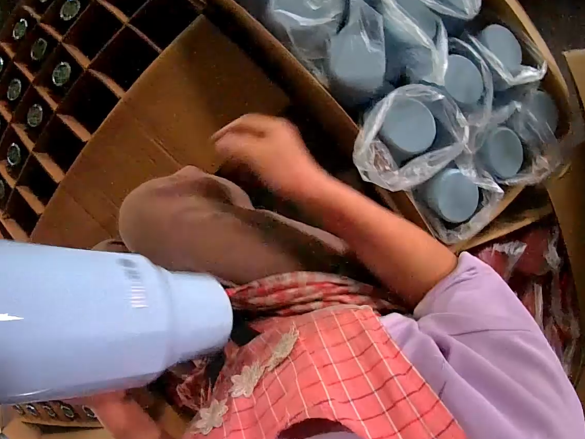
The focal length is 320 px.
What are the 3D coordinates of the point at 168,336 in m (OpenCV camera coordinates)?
(-0.100, 0.095, 0.236)

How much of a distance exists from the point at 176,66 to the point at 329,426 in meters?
0.549

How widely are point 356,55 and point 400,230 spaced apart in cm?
28.6

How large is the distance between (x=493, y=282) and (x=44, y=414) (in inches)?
47.97

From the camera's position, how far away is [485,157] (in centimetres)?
48.5

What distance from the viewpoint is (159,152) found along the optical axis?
528mm

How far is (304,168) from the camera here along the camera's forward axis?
32.1 centimetres

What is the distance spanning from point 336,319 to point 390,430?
113 millimetres

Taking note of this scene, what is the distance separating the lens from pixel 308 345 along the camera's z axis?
0.244 meters

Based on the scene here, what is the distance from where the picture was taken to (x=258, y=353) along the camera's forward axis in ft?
0.952

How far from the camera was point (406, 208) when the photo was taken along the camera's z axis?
0.532m

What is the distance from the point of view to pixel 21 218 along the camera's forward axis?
549mm

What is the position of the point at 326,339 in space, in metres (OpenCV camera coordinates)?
(0.029, 0.095, 0.245)

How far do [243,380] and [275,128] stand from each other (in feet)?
0.819

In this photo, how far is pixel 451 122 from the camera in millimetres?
479

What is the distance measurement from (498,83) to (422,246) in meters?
0.369

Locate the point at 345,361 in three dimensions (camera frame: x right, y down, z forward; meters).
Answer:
(0.042, 0.104, 0.222)

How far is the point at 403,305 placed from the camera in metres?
0.362
